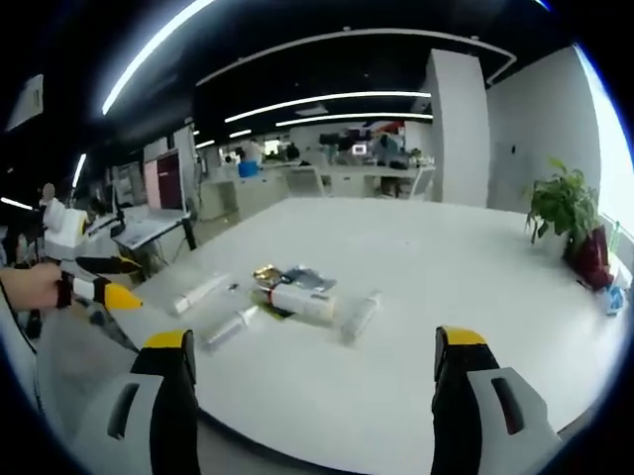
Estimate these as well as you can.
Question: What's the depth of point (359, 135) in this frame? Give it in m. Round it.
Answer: Point (359, 135) sits about 4.62 meters away.

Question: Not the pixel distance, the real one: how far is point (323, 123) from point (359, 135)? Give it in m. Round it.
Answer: Roughly 0.98 meters.

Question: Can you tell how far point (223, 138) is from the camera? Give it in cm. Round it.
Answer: It's 485 centimeters away.

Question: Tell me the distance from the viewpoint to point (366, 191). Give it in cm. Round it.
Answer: Point (366, 191) sits about 259 centimeters away.

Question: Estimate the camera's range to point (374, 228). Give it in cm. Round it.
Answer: About 73 centimeters.

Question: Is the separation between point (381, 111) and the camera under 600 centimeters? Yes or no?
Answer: yes

